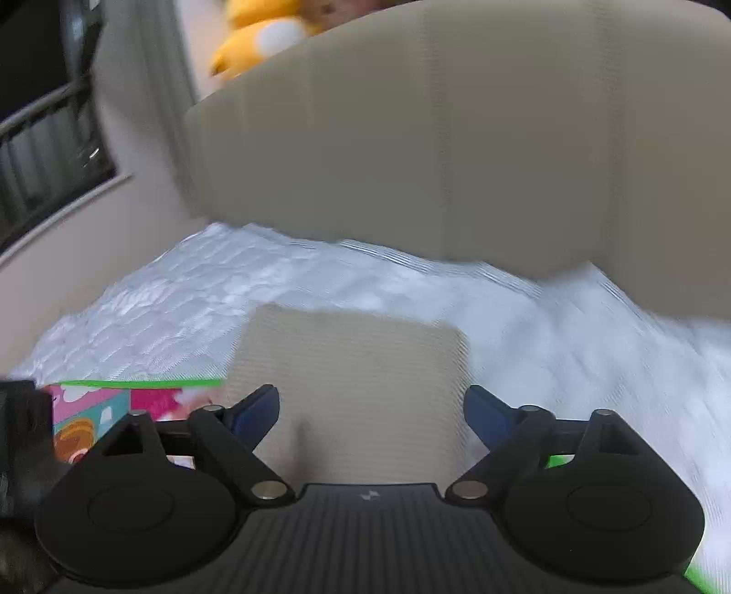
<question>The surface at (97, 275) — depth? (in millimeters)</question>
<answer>The depth is 1189 mm.</answer>
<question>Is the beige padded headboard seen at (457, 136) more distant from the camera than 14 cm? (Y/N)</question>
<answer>Y</answer>
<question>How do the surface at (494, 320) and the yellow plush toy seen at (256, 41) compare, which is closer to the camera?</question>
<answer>The surface at (494, 320) is closer to the camera.</answer>
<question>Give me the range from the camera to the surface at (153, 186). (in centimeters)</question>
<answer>Somewhere near 129 cm.</answer>
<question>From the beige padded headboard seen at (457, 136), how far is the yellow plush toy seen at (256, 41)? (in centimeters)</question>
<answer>It's about 66 cm.</answer>
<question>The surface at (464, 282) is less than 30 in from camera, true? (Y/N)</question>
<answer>Y</answer>
